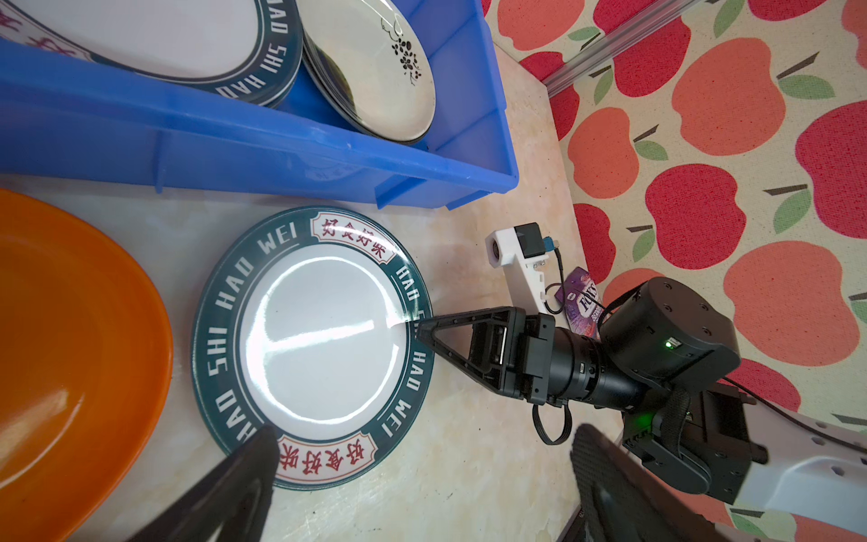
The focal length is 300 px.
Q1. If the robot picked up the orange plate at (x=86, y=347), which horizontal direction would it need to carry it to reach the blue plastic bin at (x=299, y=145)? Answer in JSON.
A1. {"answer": "right"}

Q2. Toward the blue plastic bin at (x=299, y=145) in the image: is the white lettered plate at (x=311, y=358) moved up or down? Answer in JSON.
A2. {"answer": "up"}

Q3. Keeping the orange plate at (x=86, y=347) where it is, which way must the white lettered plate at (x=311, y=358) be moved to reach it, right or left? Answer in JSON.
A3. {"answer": "left"}

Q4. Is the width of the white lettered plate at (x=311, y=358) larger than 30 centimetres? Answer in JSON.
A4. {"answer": false}

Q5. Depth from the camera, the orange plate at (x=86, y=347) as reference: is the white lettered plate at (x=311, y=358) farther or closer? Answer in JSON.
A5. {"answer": "farther"}

